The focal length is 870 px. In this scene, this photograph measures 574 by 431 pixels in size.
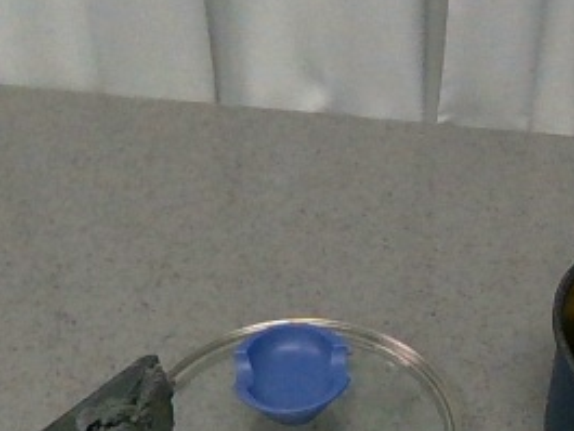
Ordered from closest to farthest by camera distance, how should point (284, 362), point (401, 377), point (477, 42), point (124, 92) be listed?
point (284, 362) < point (401, 377) < point (477, 42) < point (124, 92)

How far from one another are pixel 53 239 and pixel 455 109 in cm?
33.4

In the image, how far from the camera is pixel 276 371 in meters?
0.429

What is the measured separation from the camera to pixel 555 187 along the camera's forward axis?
648 millimetres

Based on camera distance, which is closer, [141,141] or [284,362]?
[284,362]

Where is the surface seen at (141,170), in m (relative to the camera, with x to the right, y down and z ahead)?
(-0.107, -0.034, 0.688)

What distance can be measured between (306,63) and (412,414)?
37.8cm

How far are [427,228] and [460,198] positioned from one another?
0.051 metres

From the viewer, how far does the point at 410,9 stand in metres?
0.690

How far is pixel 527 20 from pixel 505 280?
9.04 inches

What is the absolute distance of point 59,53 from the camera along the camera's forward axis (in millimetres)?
790

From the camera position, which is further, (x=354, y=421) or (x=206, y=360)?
(x=206, y=360)

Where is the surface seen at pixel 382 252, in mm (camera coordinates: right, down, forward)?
(65, 25, 586)

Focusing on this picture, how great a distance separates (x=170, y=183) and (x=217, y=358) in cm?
20.6

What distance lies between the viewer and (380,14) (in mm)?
695

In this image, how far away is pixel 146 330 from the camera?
1.740 feet

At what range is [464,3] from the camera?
25.88 inches

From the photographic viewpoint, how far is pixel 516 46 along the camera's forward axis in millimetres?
678

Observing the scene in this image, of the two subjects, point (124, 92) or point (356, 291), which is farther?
point (124, 92)

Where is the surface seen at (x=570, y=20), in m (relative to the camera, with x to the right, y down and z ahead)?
(0.227, -0.157, 0.670)

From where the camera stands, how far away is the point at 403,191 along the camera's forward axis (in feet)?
2.129

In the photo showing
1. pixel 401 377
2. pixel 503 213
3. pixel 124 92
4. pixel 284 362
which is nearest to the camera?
pixel 284 362

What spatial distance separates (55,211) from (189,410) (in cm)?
23.1
